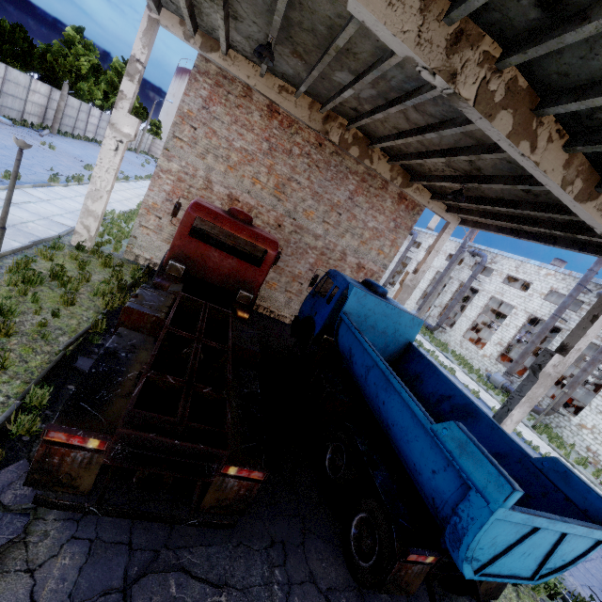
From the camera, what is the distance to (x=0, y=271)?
7.54 m

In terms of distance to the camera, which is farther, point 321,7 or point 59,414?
point 321,7

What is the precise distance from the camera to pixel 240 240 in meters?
12.6

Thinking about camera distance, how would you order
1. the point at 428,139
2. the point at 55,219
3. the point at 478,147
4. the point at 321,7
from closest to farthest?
the point at 321,7
the point at 478,147
the point at 428,139
the point at 55,219

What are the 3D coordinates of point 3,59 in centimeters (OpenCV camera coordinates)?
(-2567, -2080, 2595)

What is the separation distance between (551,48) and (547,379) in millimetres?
7428

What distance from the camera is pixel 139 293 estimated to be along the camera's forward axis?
22.9 feet

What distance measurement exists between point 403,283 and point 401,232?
2.35m

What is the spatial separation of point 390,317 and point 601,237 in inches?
216

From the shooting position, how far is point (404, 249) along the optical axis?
147ft

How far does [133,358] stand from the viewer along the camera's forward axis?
4992 millimetres

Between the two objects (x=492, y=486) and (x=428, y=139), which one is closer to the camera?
(x=492, y=486)

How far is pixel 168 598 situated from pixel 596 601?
10811 mm

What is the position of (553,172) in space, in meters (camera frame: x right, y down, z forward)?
(4.76, -2.42, 5.67)

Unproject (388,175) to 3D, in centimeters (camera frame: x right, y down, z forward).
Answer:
(352, -503, 1205)

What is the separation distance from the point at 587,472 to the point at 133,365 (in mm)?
24473

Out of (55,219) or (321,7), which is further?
(55,219)

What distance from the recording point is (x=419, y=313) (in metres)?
26.2

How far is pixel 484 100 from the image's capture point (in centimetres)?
492

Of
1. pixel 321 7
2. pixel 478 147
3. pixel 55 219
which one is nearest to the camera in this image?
pixel 321 7

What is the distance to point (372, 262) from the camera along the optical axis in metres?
14.2

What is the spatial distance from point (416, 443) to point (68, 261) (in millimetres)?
11007

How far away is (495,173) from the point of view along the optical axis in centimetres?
832
